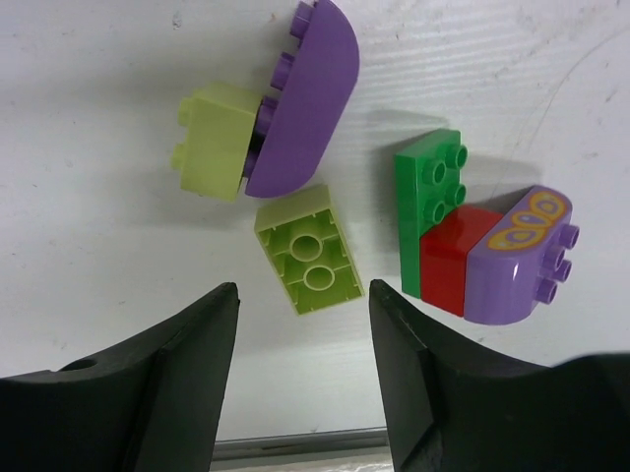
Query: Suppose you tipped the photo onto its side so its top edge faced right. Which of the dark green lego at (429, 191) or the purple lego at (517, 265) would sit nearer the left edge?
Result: The purple lego.
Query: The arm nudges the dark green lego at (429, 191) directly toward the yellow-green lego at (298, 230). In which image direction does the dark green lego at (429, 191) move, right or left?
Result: Left.
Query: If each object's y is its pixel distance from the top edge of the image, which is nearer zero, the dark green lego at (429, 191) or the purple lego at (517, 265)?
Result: The dark green lego.
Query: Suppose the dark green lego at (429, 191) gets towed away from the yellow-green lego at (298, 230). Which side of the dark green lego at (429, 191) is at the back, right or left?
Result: Left.
